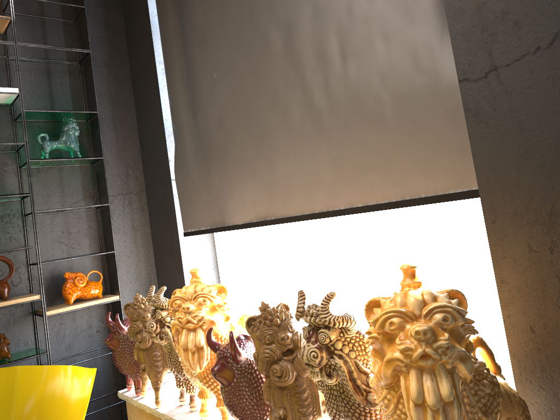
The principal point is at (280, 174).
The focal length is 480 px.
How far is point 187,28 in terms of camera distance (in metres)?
3.06

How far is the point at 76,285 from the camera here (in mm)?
3274

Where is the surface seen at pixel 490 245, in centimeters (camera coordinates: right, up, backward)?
(62, -21, -143)

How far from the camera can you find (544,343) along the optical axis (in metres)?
1.33

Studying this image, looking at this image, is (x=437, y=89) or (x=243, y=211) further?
(x=243, y=211)

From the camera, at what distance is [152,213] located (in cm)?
365

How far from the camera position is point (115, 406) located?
11.5 ft

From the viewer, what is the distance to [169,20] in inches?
129

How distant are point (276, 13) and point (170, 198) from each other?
5.17 ft

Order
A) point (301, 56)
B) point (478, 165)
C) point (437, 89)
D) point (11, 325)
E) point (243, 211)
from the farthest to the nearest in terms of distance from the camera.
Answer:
point (11, 325), point (243, 211), point (301, 56), point (437, 89), point (478, 165)

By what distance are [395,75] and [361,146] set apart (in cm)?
33

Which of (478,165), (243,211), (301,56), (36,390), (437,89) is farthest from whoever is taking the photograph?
(243,211)

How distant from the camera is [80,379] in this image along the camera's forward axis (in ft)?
7.08

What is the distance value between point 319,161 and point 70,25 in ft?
8.48

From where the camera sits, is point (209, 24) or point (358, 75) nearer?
point (358, 75)

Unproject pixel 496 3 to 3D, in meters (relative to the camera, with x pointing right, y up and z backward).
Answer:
(0.61, 0.49, -1.37)

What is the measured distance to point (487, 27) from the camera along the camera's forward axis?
1.40m

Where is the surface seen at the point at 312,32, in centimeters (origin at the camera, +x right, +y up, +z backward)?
(15, 66, -225)

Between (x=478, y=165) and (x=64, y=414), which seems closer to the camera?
(x=478, y=165)

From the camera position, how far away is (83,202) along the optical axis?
3594 millimetres

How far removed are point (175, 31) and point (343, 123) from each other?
65.2 inches

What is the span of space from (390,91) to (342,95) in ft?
0.86

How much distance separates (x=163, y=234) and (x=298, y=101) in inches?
67.5
